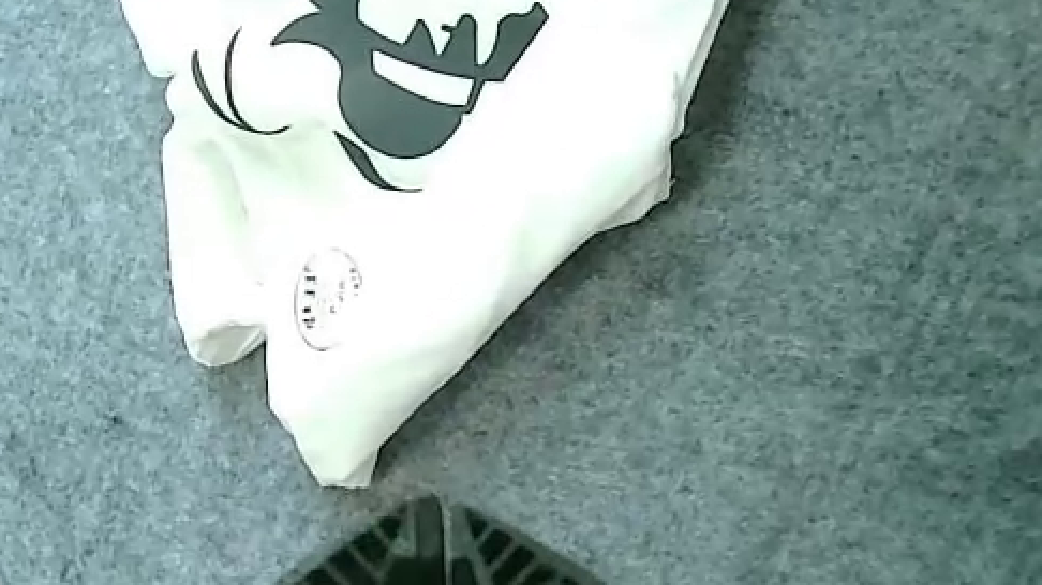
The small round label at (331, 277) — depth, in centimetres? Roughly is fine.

24 centimetres from the camera.

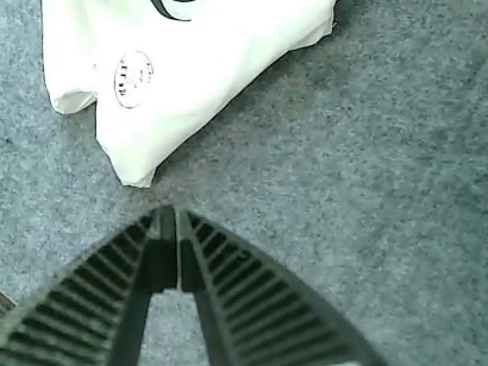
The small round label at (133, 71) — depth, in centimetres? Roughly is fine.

24 centimetres from the camera.

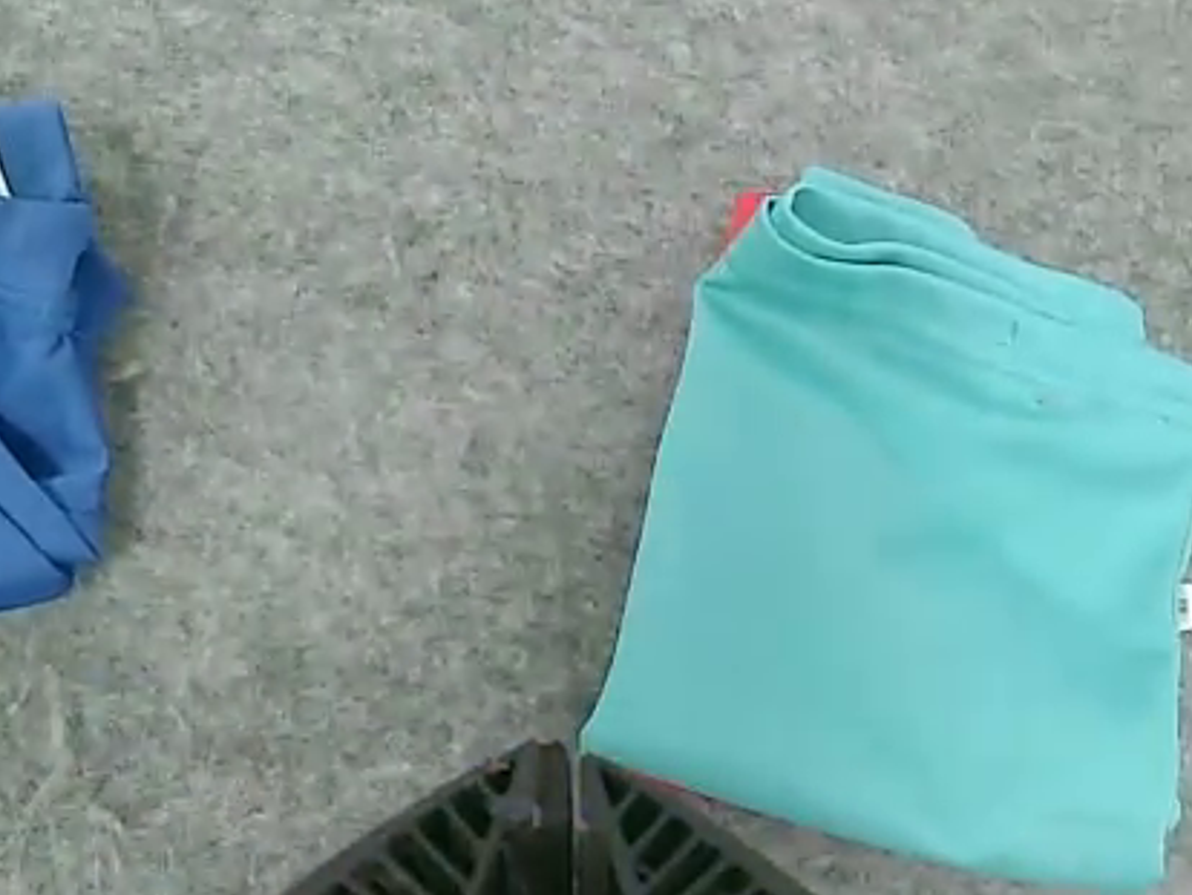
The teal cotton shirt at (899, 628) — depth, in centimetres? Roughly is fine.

32 centimetres from the camera.

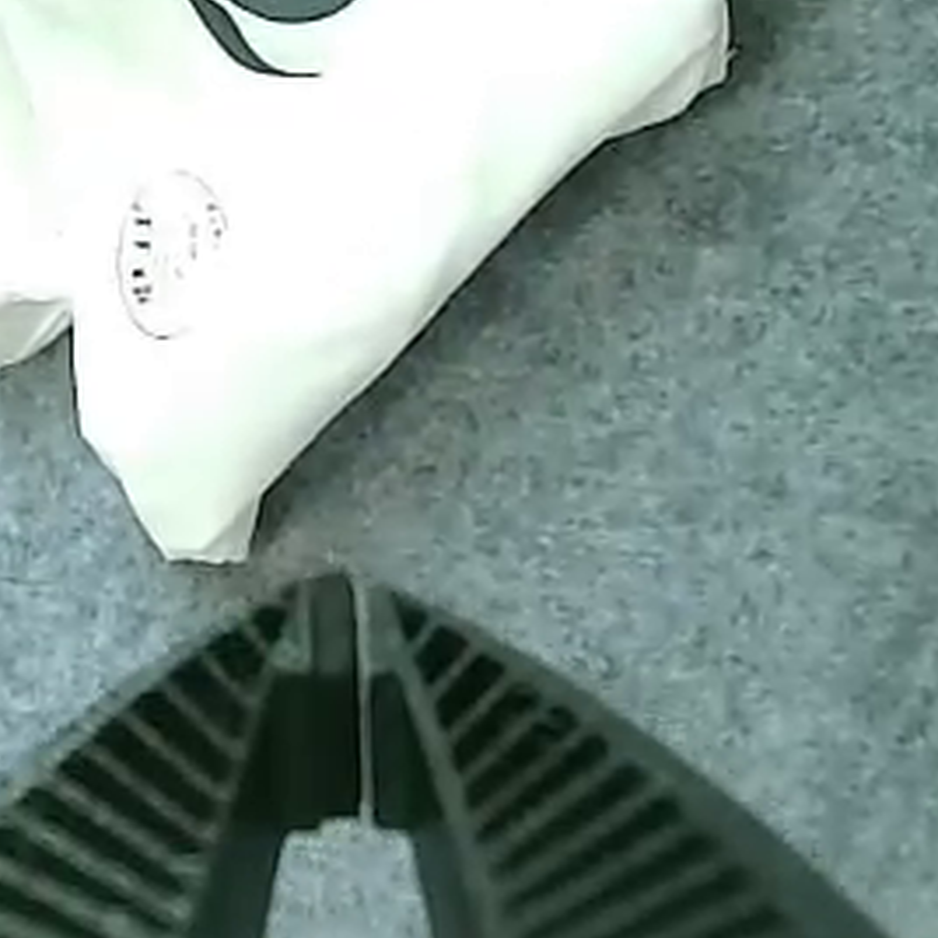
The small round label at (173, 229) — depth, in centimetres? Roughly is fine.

24 centimetres from the camera.

